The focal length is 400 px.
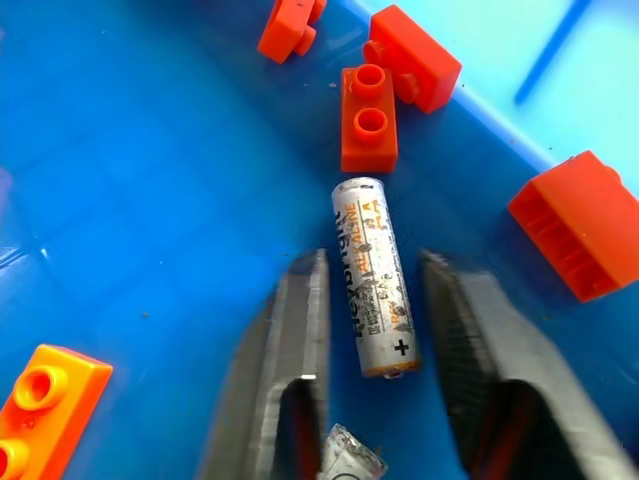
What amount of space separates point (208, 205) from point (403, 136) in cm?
6.3

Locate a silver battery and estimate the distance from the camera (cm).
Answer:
(372, 275), 9.6 cm

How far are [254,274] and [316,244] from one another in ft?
0.06

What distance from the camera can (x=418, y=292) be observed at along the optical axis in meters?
0.10

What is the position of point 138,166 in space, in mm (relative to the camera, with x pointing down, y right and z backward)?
(-23, -55, -123)

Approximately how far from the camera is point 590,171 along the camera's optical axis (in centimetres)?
9.4

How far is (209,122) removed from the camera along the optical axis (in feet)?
0.42

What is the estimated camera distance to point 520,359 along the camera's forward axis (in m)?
0.06

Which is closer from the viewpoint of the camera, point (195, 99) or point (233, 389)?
point (233, 389)

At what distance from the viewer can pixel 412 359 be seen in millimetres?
89

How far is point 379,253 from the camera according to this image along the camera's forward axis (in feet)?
0.32

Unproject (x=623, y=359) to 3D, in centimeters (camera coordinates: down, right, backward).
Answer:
(2.9, 7.3, -9.3)

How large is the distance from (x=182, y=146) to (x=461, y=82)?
0.305 feet

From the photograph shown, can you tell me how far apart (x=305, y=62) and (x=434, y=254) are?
8.2 centimetres

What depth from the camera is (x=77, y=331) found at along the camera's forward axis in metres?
0.10

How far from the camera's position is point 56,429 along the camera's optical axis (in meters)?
0.09

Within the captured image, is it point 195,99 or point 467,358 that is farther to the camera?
point 195,99

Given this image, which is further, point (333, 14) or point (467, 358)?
point (333, 14)
